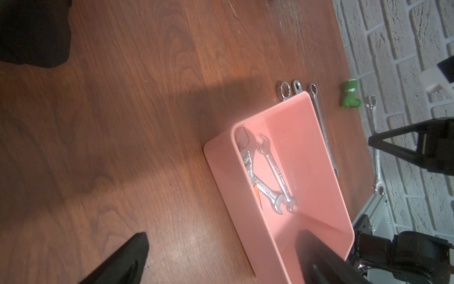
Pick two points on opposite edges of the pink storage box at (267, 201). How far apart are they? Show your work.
Real size ≈ 16.8 cm
Endpoints: (231, 217), (334, 174)
Size in pixels = √((334 − 231)² + (217 − 174)²) = 112 px
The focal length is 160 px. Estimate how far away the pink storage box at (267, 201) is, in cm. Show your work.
Depth = focal length × real size / size in pixels = 160 × 16.8 / 112 = 24.0 cm
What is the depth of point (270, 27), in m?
0.34
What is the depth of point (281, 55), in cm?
34.5
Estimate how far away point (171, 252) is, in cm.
18.3
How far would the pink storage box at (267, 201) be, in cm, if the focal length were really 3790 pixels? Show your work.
Depth = focal length × real size / size in pixels = 3790 × 16.8 / 112 = 568.5 cm
